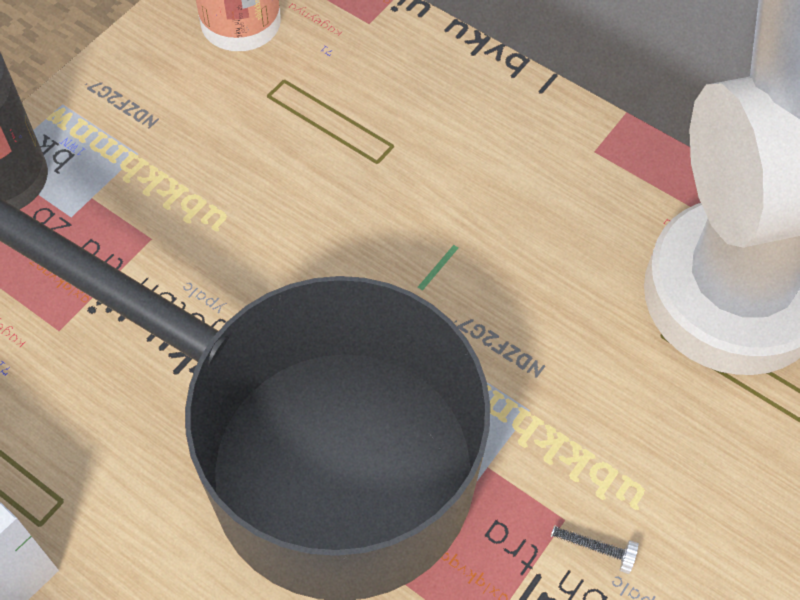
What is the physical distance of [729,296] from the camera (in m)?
0.743

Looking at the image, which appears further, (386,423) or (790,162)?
(386,423)

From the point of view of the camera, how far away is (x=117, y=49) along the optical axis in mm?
908

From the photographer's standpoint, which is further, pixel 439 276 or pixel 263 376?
pixel 439 276

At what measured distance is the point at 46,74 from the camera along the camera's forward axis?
5.739 ft

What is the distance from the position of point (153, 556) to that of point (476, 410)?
21.4 centimetres

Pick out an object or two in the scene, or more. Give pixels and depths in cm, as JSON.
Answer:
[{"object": "bolt", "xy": [601, 547], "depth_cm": 70.2}]

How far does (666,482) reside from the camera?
0.736 meters

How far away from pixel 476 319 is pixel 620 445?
0.127 m

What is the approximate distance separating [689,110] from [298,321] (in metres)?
0.682

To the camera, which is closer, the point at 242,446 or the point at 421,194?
the point at 242,446

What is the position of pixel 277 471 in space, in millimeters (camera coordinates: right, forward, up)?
(-76, 733, -107)

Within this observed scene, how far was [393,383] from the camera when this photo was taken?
30.07 inches

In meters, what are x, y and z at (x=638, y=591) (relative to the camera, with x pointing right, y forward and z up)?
(0.142, 0.702, -0.174)

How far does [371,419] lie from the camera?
29.57 inches

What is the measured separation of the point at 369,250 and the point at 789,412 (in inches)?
11.77

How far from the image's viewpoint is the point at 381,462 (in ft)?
2.416

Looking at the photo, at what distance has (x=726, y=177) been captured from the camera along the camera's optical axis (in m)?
0.653
